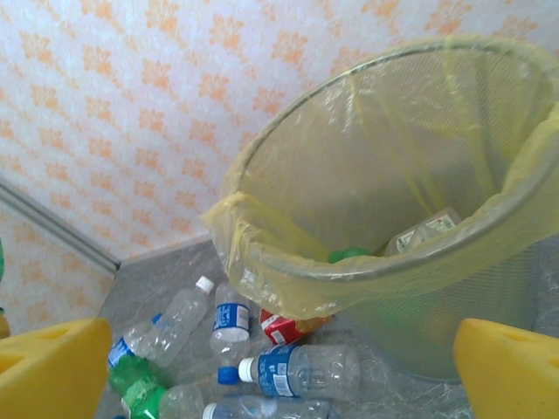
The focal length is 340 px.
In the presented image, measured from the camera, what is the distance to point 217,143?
648mm

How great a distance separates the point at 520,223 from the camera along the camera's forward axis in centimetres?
18.4

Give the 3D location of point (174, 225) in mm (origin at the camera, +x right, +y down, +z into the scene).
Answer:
(-265, 46, 831)

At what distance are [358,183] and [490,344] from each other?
14.27 inches

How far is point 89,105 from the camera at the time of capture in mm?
609

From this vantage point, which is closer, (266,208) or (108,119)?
(266,208)

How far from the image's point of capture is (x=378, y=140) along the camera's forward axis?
40.4 cm

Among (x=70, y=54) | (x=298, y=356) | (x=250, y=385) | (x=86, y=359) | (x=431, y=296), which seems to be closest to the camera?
(x=86, y=359)

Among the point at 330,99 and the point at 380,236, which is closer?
the point at 330,99

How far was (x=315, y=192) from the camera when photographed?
1.348 feet

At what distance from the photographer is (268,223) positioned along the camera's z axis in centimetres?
31.5

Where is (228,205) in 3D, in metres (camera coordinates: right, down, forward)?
(-0.048, -0.001, 0.298)

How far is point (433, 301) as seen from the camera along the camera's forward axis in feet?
0.773

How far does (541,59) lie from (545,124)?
67 mm

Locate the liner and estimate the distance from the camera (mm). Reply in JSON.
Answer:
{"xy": [262, 262], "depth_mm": 244}

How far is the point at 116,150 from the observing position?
0.680m

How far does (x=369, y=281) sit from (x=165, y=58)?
1.634 ft

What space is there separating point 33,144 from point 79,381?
778mm
